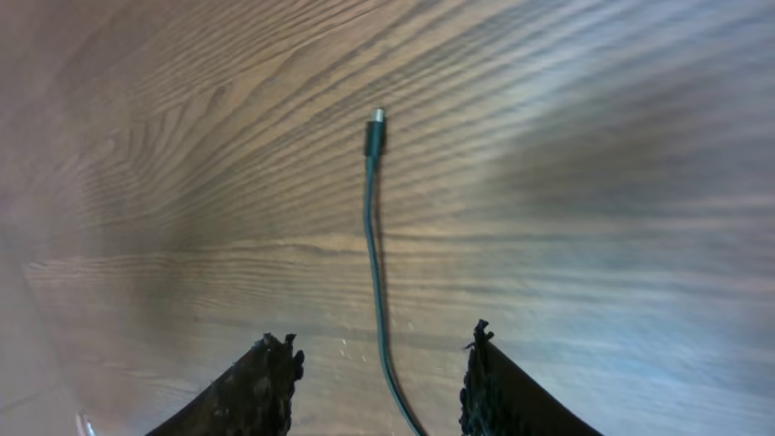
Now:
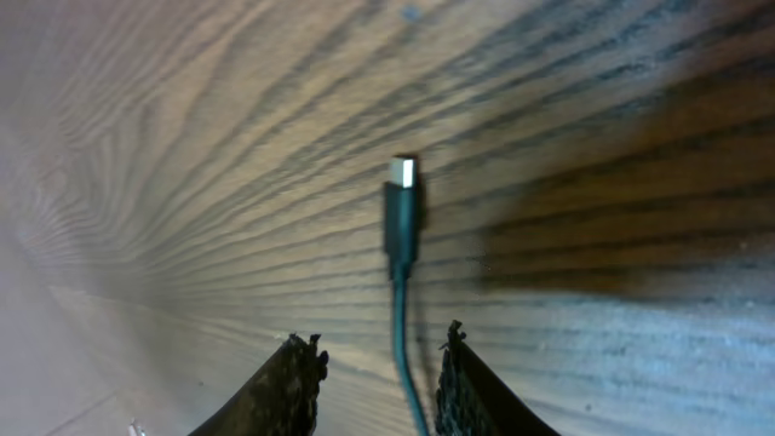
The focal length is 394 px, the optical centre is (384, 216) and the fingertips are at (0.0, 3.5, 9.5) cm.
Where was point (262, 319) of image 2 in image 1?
[272, 231]
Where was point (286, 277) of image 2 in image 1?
[298, 193]
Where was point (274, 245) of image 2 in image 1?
[295, 171]
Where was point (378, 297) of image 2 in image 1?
[357, 193]
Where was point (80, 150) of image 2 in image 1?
[141, 121]
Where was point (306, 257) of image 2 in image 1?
[316, 175]
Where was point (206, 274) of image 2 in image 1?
[233, 205]
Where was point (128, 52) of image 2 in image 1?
[219, 54]
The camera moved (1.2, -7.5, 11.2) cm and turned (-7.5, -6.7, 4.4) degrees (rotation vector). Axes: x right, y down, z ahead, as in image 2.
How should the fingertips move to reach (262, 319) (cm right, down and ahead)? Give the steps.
Match in image 1: (272, 231)
Lens distortion: small
Corrected for the turn = (272, 231) rotated by (7.5, 6.7, -4.4) degrees = (320, 186)
Shift in y = 186 - 319 = -133 px
Pixels from centre = 186 - 216 = -30 px
Depth = (focal length × move down - pixels from centre × move ahead) / shift = (394 × (-7.5) - (-30) × 11.2) / (-133) = (-2955 - (-336)) / (-133) = -2619 / (-133) = 19.7 cm
Right of the camera = (x - centre x) × depth / focal length = (262 - 384) × 19.7 / 394 = -6.1 cm
Down from the camera = (y - centre y) × depth / focal length = (319 - 216) × 19.7 / 394 = 5.1 cm
Offset = (right, down, depth) - fingertips = (-6.1, 5.1, 19.7) - (0.0, 3.5, 9.5) = (-6.1, 1.6, 10.2) cm
If I closed now, would that point be between the fingertips? no
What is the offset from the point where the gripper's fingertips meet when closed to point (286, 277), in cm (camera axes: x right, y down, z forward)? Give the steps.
Match in image 1: (298, 193)
Lens distortion: small
Corrected for the turn = (298, 193) rotated by (7.5, 6.7, -4.4) degrees = (341, 146)
Shift in y = 146 - 277 = -131 px
Pixels from centre = 146 - 216 = -70 px
Depth = (focal length × move down - pixels from centre × move ahead) / shift = (394 × (-7.5) - (-70) × 11.2) / (-131) = (-2955 - (-784)) / (-131) = -2171 / (-131) = 16.6 cm
Right of the camera = (x - centre x) × depth / focal length = (286 - 384) × 16.6 / 394 = -4.1 cm
Down from the camera = (y - centre y) × depth / focal length = (277 - 216) × 16.6 / 394 = 2.6 cm
Offset = (right, down, depth) - fingertips = (-4.1, 2.6, 16.6) - (0.0, 3.5, 9.5) = (-4.1, -0.9, 7.1) cm
If I closed now, would that point be between the fingertips? no
